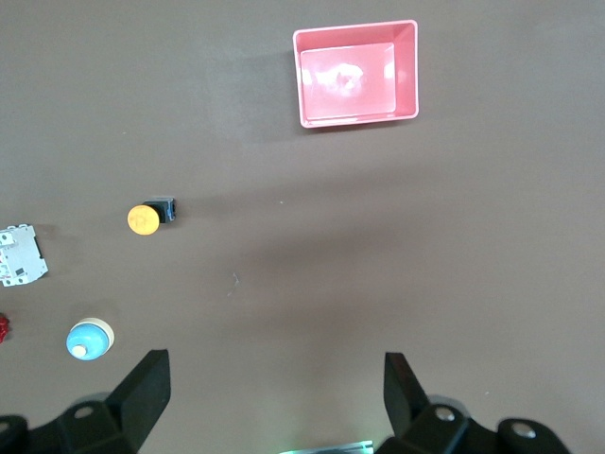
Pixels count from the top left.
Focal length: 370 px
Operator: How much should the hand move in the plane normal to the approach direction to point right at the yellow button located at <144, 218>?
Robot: left 19.0 cm and up 3.8 cm
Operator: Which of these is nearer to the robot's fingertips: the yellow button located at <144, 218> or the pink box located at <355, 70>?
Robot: the yellow button
